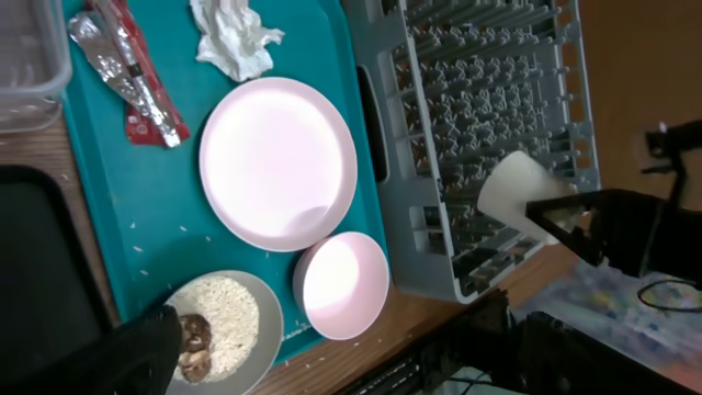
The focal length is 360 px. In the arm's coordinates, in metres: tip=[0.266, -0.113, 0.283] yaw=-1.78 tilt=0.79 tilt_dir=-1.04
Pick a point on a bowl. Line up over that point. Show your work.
Bowl: pixel (342, 272)
Where the gripper would land: (160, 244)
Offset right in the image ≈ 0.203 m
Offset up in the image ≈ -0.043 m
Image right, in the arm's axes = (cos(yaw), sin(yaw)) = (cos(-1.78), sin(-1.78)) = (-0.208, -0.978)
Image up, in the arm's axes = (-sin(yaw), cos(yaw)) = (0.978, -0.208)
Move = offset right * image right + offset up * image up = 0.203 * (-0.208, -0.978) + (-0.043) * (0.978, -0.208) = (-0.084, -0.190) m
Goal = tip + move = (0.266, -0.113) + (-0.084, -0.190) = (0.182, -0.303) m
Length of the move = sqrt((-0.084)^2 + (-0.190)^2) = 0.208 m
Lined up to begin with (within 0.02 m)? 0.208 >= 0.02, so no
